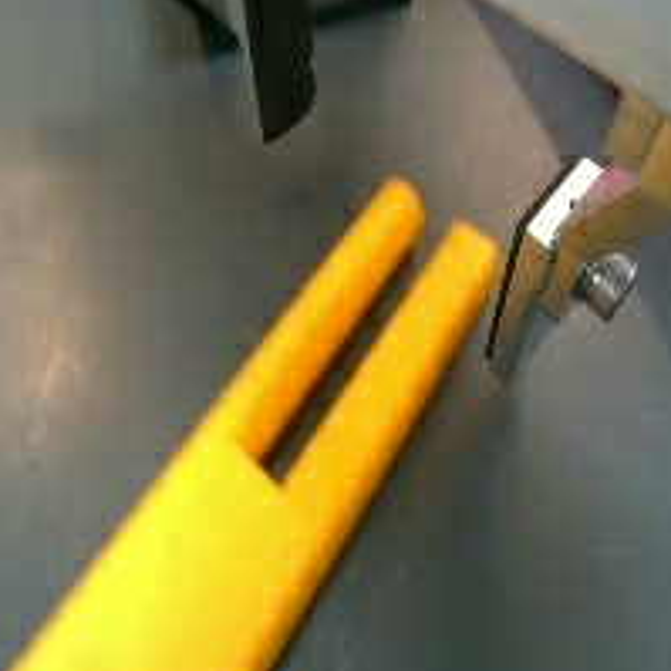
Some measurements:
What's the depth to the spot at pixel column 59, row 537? 13.1 centimetres.
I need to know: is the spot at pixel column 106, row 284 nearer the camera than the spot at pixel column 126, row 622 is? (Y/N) N.
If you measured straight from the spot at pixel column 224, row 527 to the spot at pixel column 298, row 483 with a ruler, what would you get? 1.7 centimetres.
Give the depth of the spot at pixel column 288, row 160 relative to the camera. 18.3 centimetres.
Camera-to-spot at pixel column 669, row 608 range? 11.5 centimetres.
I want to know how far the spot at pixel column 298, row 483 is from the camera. 11.7 centimetres.
